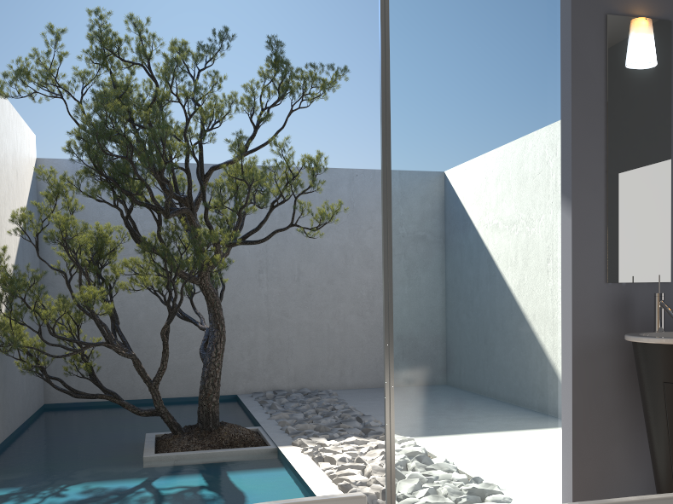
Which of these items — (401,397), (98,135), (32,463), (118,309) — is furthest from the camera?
(118,309)

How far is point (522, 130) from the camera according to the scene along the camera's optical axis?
3644 mm

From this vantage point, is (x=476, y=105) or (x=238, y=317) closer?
(x=476, y=105)

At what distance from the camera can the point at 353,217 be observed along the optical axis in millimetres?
9504

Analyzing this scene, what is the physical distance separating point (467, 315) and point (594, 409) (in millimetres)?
772

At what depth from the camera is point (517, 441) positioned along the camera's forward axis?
11.6 ft

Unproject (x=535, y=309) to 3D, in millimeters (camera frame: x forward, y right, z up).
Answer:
(3607, 964, -275)

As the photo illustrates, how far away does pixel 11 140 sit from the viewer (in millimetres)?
7298

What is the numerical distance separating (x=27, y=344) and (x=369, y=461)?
285cm

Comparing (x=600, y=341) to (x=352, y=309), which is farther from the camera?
(x=352, y=309)

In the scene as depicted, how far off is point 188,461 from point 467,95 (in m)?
3.48

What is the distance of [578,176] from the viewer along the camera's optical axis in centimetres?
357

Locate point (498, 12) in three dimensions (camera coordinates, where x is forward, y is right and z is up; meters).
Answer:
(3.65, 0.77, 1.12)

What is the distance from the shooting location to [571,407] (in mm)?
3507

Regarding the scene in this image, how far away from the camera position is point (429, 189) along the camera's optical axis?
3.52 metres

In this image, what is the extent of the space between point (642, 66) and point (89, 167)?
13.1 ft

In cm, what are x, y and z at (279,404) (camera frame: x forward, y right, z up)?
(803, -62, -164)

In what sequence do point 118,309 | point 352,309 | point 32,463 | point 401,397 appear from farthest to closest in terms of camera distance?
point 352,309 → point 118,309 → point 32,463 → point 401,397

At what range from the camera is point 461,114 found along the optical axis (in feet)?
11.7

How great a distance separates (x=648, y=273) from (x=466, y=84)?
1.27 metres

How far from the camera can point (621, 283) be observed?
359 cm

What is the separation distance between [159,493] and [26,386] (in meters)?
3.42

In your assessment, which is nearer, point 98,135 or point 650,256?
point 650,256
